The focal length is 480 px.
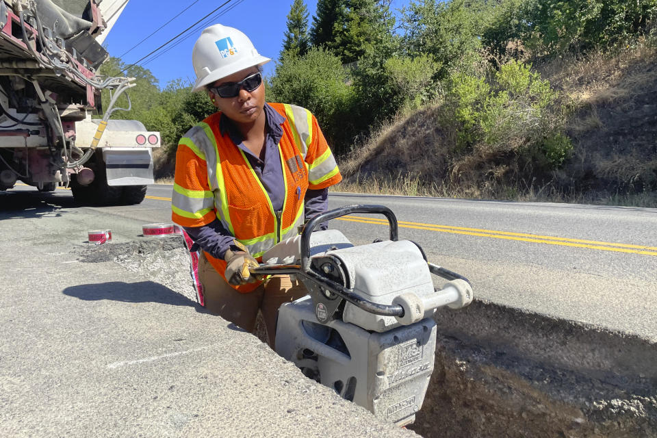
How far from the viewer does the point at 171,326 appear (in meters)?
2.40

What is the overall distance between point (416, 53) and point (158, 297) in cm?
1785

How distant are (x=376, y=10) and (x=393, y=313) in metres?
33.2

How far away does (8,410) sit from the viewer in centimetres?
164

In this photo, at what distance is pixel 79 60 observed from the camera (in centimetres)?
711

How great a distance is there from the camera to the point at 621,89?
40.2 feet

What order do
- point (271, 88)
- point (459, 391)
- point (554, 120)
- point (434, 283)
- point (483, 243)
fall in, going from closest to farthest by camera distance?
point (459, 391), point (434, 283), point (483, 243), point (554, 120), point (271, 88)

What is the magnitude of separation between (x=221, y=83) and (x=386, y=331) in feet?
4.84

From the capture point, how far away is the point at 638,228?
5.59 m

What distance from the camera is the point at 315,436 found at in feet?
4.79

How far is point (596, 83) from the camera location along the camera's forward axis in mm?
13172

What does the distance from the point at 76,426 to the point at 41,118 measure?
22.1ft

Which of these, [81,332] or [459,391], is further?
[459,391]

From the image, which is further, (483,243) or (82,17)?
(82,17)

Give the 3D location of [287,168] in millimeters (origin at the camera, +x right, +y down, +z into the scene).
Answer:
(-223, -275, 2615)

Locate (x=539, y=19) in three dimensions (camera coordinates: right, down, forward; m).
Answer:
(7.85, -7.41, 17.75)

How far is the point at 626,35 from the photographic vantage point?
13516 millimetres

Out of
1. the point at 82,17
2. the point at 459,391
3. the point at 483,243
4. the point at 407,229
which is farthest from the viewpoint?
the point at 82,17

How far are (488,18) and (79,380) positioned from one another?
72.6 ft

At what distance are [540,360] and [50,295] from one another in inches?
116

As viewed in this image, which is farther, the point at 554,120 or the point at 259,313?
the point at 554,120

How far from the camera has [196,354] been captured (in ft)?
6.71

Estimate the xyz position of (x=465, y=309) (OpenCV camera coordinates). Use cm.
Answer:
(88, 58, 306)
